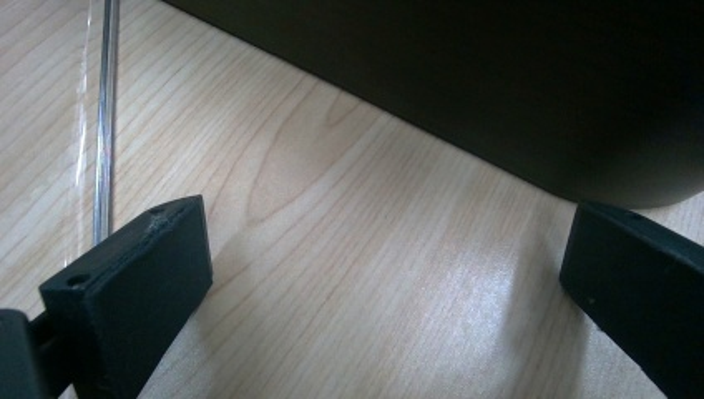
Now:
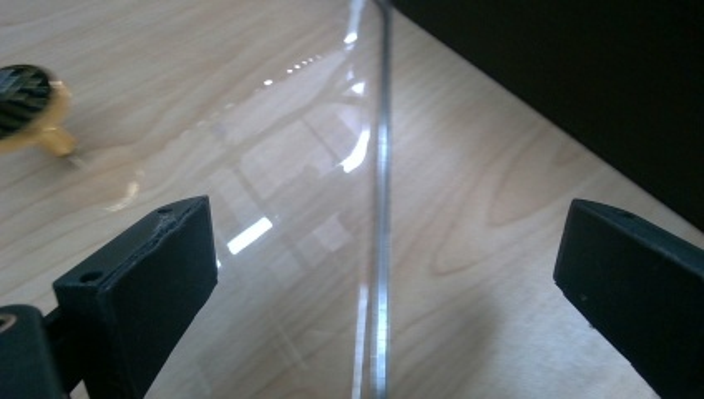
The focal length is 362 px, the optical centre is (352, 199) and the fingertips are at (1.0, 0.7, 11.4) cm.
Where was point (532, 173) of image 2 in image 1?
[299, 143]
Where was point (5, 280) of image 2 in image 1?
out of view
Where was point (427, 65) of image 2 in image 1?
[166, 44]
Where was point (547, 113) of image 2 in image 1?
[314, 71]
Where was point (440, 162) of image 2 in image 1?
[197, 144]
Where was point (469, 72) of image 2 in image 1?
[219, 41]
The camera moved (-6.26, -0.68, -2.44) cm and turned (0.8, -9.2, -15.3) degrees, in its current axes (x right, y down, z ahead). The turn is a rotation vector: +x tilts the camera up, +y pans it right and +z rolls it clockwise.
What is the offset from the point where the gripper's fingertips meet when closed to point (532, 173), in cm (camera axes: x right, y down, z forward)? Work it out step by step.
In image 1: (299, 143)
Lens distortion: small
Corrected for the turn = (299, 143) rotated by (-0.8, 9.2, 15.3) degrees = (373, 144)
Shift in x = 373 − 532 = -159 px
Pixels from centre = 373 − 352 = 21 px
Depth = (focal length × move right − pixels from centre × move ahead) / shift = (362 × (-6.26) − 21 × (-2.44)) / (-159) = (-2266.12 − (-51.24)) / (-159) = -2214.88 / (-159) = 13.9 cm
Right of the camera = (x − centre x) × depth / focal length = (532 − 352) × 13.9 / 362 = 6.9 cm
Down from the camera = (y − centre y) × depth / focal length = (173 − 199) × 13.9 / 362 = -1.0 cm
From the fingertips = (right, down, depth) − fingertips = (6.9, -1.0, 13.9) − (1.0, 0.7, 11.4) = (5.9, -1.7, 2.5) cm
Would the fingertips close on that exact spot? no
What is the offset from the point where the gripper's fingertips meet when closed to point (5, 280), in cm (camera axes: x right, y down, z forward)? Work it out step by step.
In image 1: out of view, so can't triangulate
Depth by eye ≈ 12.4 cm
Right of the camera = (x − centre x) × depth / focal length = (5 − 352) × 12.4 / 362 = -11.9 cm
Down from the camera = (y − centre y) × depth / focal length = (280 − 199) × 12.4 / 362 = 2.8 cm
From the fingertips = (right, down, depth) − fingertips = (-11.9, 2.8, 12.4) − (1.0, 0.7, 11.4) = (-12.9, 2.1, 1.0) cm
Would the fingertips close on that exact spot? no
